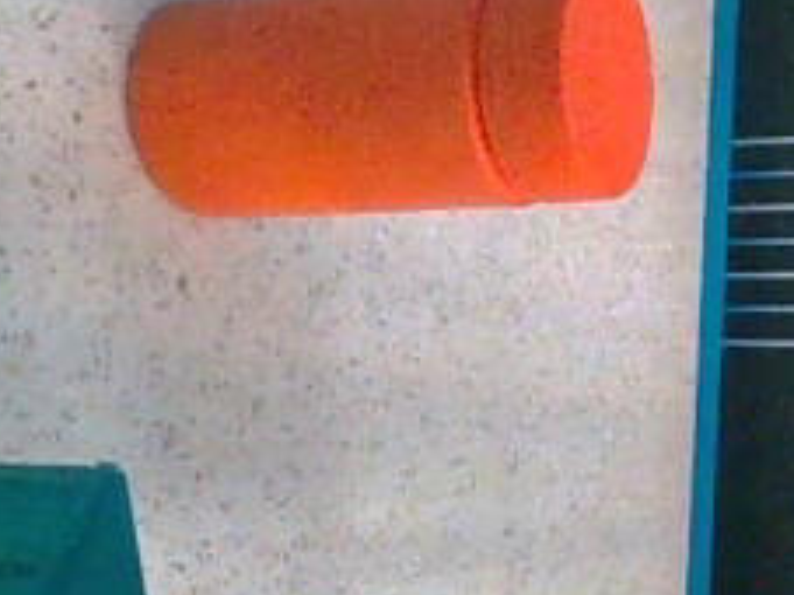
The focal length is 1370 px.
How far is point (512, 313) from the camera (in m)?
0.492
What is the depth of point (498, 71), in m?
0.269
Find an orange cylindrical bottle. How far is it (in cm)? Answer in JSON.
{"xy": [470, 82], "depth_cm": 27.1}
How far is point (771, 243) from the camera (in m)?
0.736
